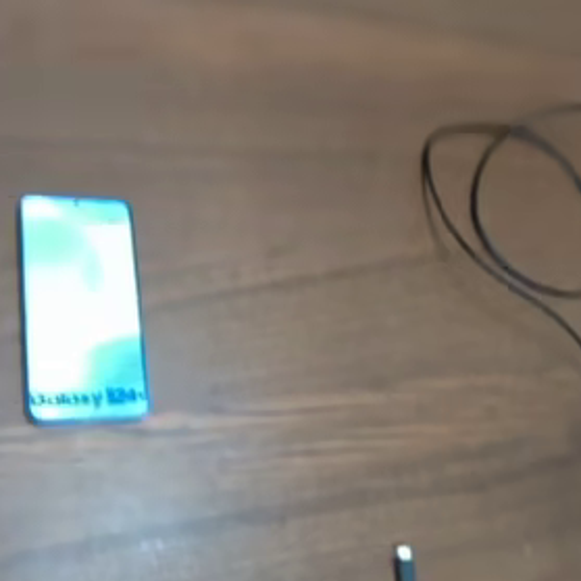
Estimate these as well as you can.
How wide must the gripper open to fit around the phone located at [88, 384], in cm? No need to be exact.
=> My estimate is 7 centimeters.
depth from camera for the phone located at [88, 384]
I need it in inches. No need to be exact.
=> Roughly 17 inches from the viewpoint.
